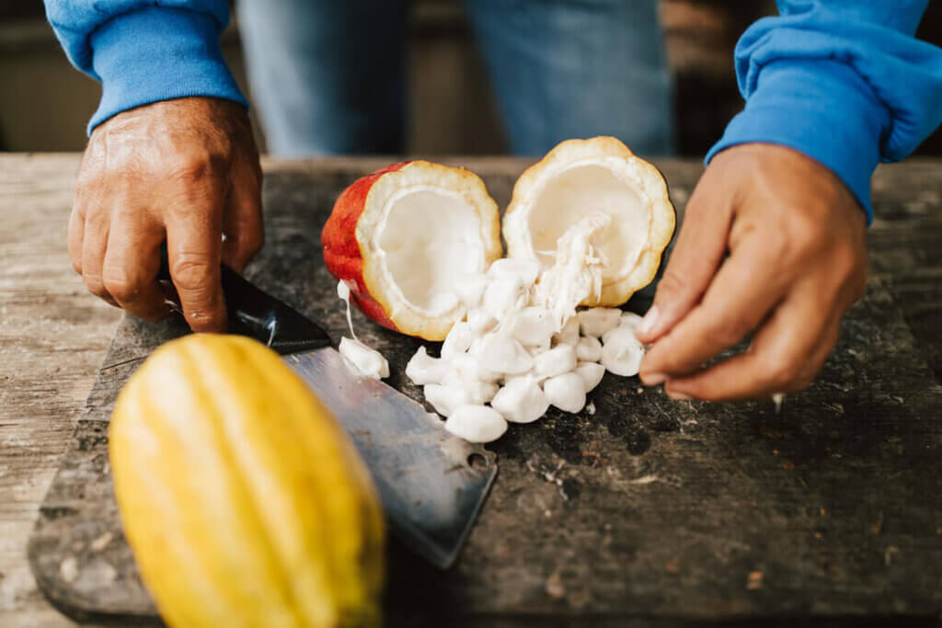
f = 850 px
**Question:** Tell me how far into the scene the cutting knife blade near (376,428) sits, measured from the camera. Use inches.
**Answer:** Somewhere near 17.0 in.

